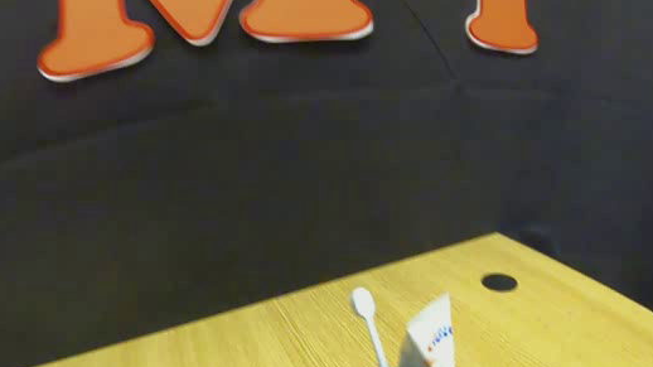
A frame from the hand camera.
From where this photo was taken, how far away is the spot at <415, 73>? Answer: 53.6 centimeters.
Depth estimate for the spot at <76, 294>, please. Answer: 44.4 centimeters.
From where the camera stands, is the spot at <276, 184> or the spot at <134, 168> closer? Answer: The spot at <134, 168>.
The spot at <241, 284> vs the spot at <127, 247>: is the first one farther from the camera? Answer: Yes.
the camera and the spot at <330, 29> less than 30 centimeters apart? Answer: No.
